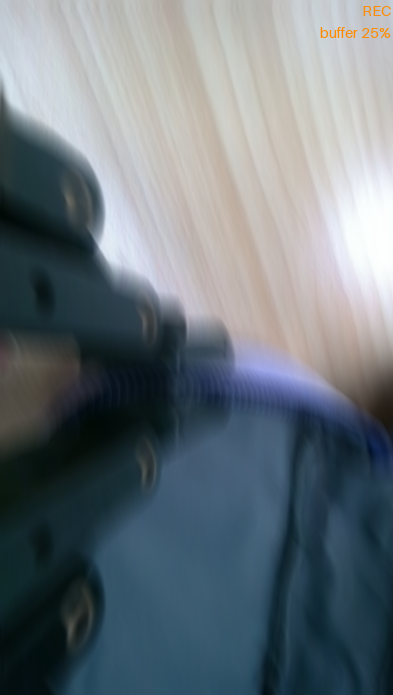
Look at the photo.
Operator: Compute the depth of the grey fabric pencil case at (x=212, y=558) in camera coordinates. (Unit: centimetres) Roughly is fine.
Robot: about 13 centimeters
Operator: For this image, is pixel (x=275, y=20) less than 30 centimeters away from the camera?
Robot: yep
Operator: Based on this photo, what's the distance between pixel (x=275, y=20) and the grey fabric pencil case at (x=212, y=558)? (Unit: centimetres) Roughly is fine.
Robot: about 18 centimeters
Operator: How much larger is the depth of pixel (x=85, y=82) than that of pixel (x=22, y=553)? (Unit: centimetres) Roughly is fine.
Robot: about 5 centimeters
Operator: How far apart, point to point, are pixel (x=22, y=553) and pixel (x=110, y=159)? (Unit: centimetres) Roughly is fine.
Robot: about 10 centimeters
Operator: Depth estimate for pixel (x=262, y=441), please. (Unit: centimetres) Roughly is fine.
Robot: about 13 centimeters
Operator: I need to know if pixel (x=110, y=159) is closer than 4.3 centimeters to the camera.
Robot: nope
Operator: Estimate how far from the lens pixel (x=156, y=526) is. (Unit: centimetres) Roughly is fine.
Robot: about 11 centimeters
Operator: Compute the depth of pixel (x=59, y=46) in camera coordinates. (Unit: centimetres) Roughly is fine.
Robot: about 9 centimeters
